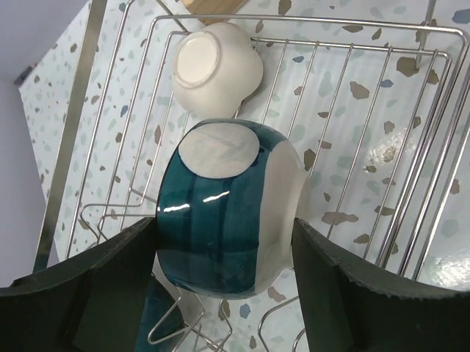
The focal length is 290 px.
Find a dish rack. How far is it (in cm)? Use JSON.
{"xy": [407, 213], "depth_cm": 23.0}
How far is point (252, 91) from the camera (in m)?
0.276
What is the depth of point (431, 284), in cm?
21.9
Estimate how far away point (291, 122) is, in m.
0.281
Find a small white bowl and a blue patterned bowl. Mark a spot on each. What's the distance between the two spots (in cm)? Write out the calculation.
Small white bowl: at (217, 67), depth: about 25.1 cm
Blue patterned bowl: at (233, 181), depth: about 13.5 cm
Offset across the image: about 10.0 cm
Depth offset = 25.1 - 13.5 = 11.6 cm
Distance = sqrt(offset across the image^2 + depth offset^2) = sqrt(10.0^2 + 11.6^2) = 15.3 cm
